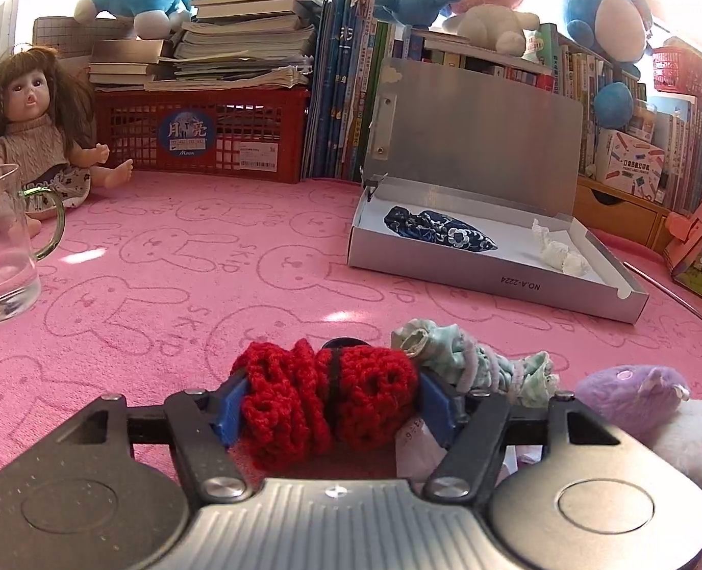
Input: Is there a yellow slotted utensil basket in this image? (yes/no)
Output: no
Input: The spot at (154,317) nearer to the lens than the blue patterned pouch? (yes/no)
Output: yes
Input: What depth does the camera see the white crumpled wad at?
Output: 36.5 cm
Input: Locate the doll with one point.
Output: (32,132)
